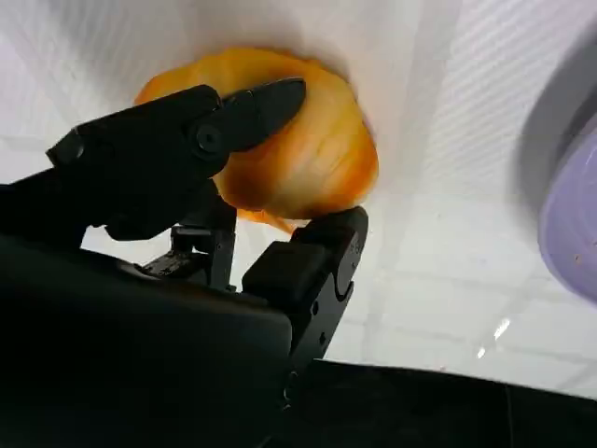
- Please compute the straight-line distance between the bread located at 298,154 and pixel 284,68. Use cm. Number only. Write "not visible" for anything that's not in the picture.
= 2.9
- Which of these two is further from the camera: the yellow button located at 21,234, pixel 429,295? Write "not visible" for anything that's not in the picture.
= not visible
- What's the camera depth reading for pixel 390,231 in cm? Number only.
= 20.8
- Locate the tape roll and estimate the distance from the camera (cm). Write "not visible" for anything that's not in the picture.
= not visible
